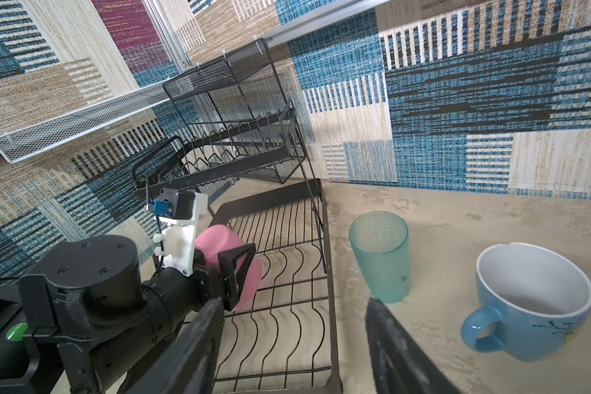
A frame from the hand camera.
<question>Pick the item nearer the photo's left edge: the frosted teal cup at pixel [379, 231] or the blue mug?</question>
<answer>the frosted teal cup</answer>
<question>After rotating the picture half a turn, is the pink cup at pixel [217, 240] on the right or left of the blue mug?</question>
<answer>right</answer>
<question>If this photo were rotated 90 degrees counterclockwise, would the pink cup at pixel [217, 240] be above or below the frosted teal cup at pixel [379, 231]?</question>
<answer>below</answer>
